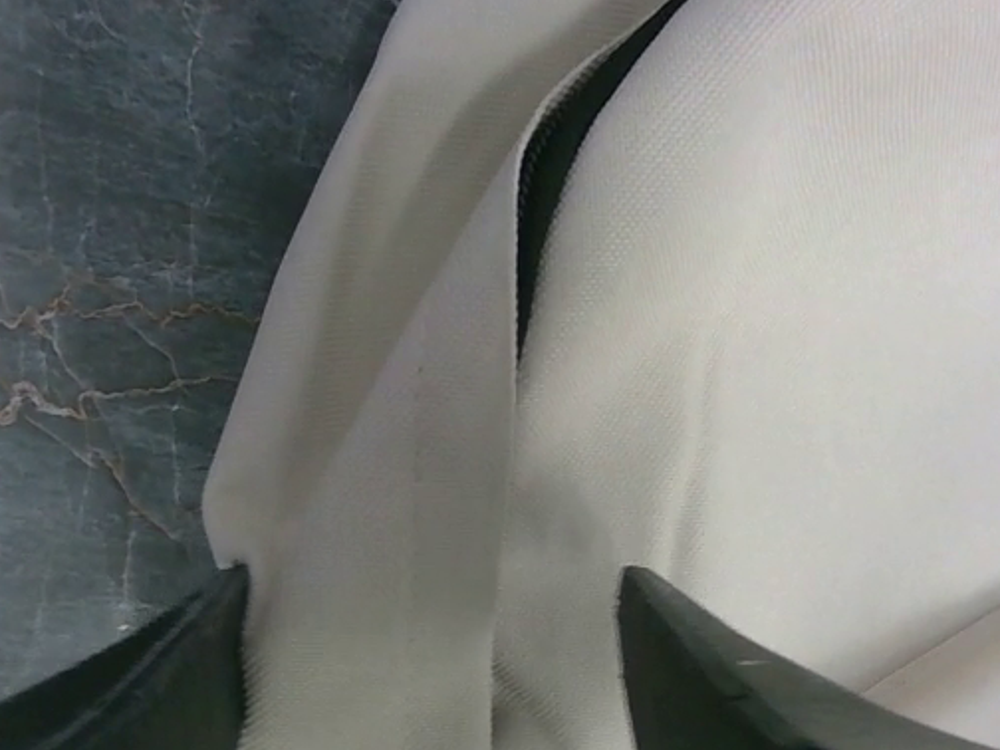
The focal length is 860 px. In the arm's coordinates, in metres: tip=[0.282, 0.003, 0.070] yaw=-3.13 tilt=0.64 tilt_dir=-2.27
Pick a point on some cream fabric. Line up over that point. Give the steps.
Cream fabric: at (887, 391)
Spot straight below the gripper: (436, 582)
Offset right in the picture ~ 0.106 m
Offset up in the picture ~ 0.020 m
Picture right, in the arm's axes = (cos(yaw), sin(yaw)) = (cos(-3.13), sin(-3.13)) = (-1.000, -0.012)
Picture up, in the arm's axes = (-sin(yaw), cos(yaw)) = (0.012, -1.000)
Move = offset right * picture right + offset up * picture up = 0.106 * (-1.000, -0.012) + 0.020 * (0.012, -1.000) = (-0.106, -0.021) m
Target = tip + move = (0.282, 0.003) + (-0.106, -0.021) = (0.176, -0.018) m
Length of the move = sqrt((-0.106)**2 + (-0.021)**2) = 0.108 m
Lined up before moving (within 0.02 m)? 0.108 >= 0.02, so no
